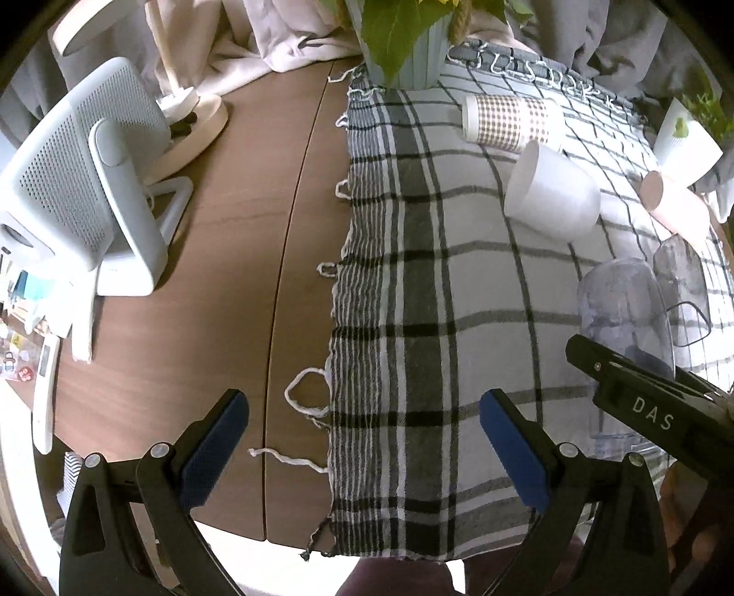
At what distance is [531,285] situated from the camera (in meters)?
0.177

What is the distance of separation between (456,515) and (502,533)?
0.132 feet

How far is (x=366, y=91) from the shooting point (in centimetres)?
27.4

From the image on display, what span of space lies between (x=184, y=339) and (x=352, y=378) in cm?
13.5

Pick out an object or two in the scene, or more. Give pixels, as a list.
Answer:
- white fan (82,183)

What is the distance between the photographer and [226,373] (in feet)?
0.574

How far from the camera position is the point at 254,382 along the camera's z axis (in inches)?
6.77

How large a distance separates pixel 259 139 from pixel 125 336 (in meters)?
0.250

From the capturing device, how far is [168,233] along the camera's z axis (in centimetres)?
20.9

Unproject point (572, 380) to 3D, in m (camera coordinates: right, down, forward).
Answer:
(0.145, 0.048, 0.152)

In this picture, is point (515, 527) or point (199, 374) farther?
point (199, 374)

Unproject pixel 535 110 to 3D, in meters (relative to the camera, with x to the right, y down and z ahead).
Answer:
(0.154, -0.180, 0.168)

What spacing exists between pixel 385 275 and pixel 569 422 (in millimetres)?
165

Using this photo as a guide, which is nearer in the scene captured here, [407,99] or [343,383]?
[343,383]

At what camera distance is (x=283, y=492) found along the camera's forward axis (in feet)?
0.482

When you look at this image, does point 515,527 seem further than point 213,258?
No

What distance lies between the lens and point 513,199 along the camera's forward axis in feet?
0.574

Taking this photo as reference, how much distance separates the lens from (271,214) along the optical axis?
8.55 inches
